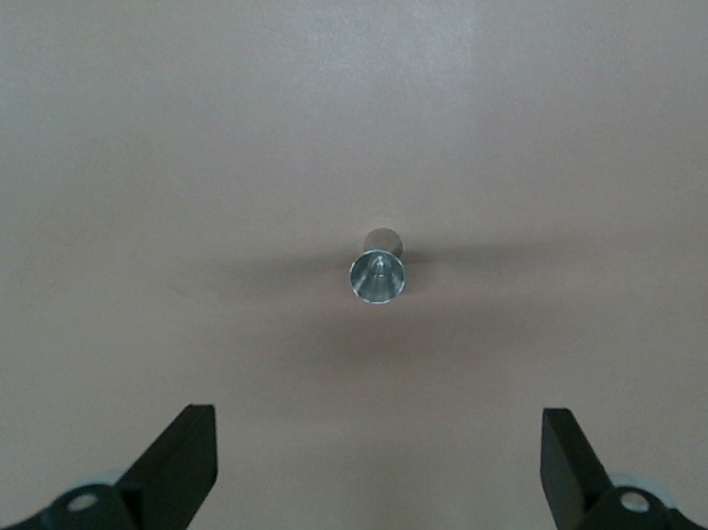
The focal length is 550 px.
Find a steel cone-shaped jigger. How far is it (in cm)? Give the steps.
Location: (378, 272)
Opposite edges: (361, 257), (404, 278)
Size in the image = sqrt((404 - 361)**2 + (278 - 257)**2) = 48 px
Physical size ~ 4.2 cm
Depth = focal length * physical size / size in the image = 550 * 4.2 / 48 = 48.1 cm
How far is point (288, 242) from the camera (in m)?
0.59
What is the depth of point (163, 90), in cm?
55.8
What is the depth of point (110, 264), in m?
0.59
